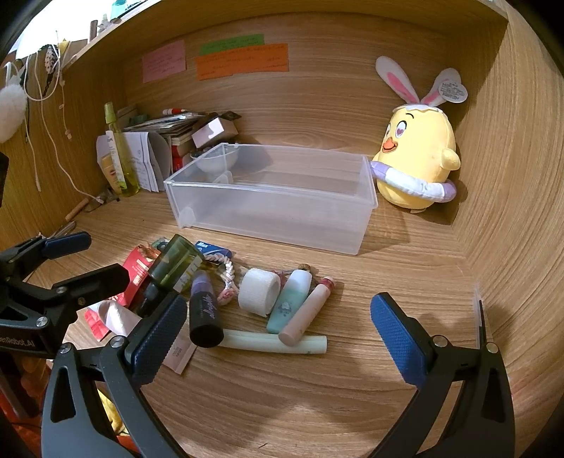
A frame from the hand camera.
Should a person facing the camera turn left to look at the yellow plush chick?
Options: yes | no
yes
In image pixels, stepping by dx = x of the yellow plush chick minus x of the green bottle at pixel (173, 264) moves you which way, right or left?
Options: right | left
right
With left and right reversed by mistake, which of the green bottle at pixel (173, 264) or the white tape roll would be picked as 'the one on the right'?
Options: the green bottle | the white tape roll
the green bottle
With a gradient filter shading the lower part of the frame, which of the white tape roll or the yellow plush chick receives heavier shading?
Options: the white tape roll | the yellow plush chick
the white tape roll
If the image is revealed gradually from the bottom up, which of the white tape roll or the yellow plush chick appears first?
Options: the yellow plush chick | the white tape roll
the white tape roll
